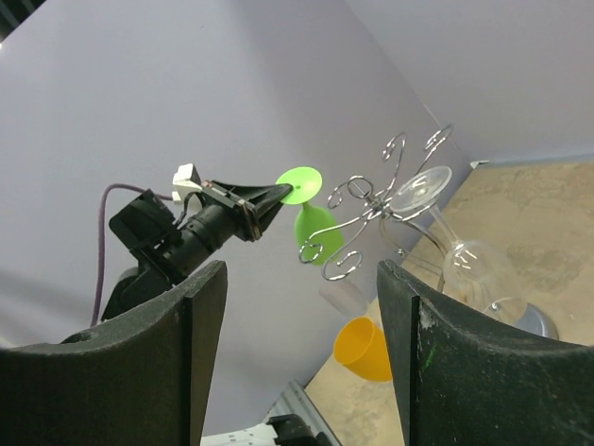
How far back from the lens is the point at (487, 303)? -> About 37.9 centimeters
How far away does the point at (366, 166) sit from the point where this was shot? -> About 91.2 centimeters
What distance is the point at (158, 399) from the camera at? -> About 8.1 centimeters
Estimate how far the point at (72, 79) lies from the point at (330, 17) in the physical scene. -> About 56.6 centimeters
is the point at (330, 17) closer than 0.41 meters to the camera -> No
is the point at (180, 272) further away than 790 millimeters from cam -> No
